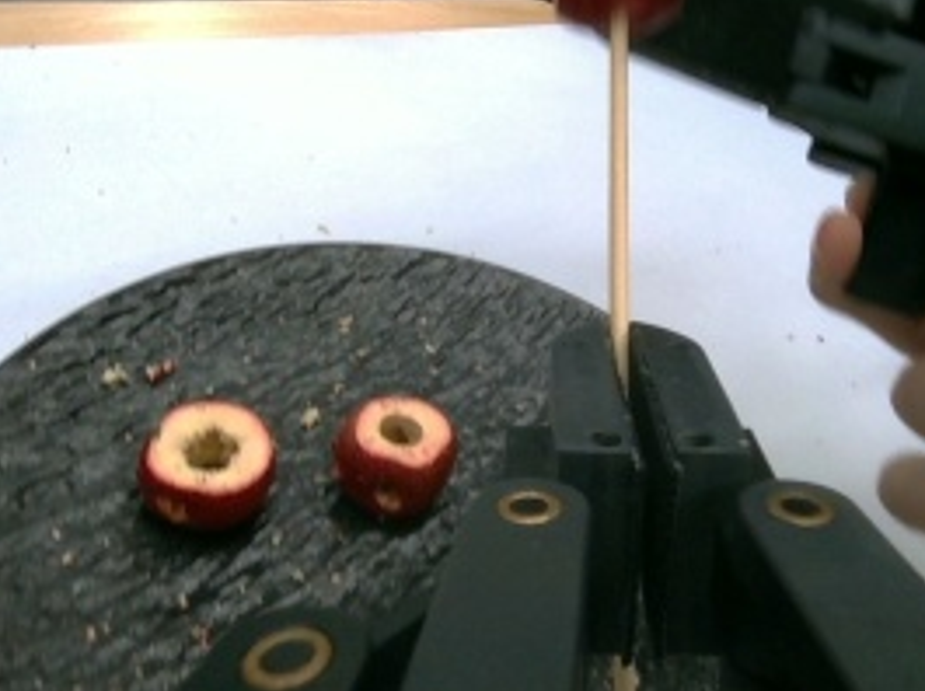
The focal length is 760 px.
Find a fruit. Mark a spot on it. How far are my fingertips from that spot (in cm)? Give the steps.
Where the fingertips would meet: at (606, 396), depth ≈ 11.4 cm
Fruit: at (211, 444), depth ≈ 17.8 cm
Forward = object depth - fingertip depth = 17.8 - 11.4 = 6.4 cm
Right of the fingertips ≈ -8.7 cm
Down from the fingertips ≈ 1.6 cm
Distance = √(forward² + right² + down²) = √(6.4² + (-8.7)² + 1.6²) = 10.9 cm
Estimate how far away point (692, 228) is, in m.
0.365
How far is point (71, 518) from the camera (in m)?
0.166
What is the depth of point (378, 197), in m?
0.315
